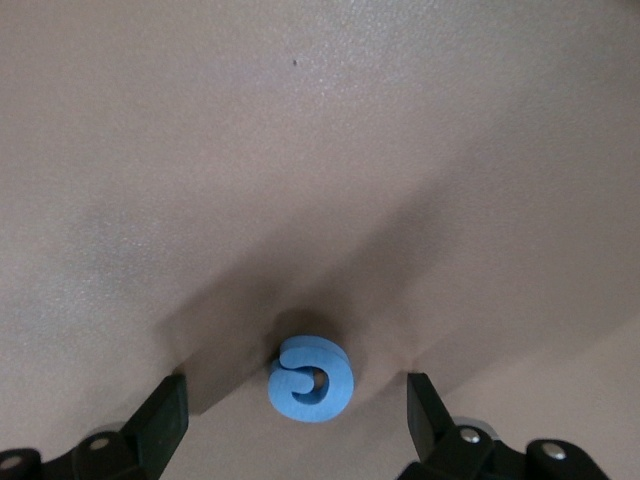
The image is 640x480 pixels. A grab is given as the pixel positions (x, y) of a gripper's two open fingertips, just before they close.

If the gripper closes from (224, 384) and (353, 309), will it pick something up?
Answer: No

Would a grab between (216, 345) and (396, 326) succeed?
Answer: No

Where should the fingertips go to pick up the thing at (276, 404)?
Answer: [[241, 376], [381, 372]]

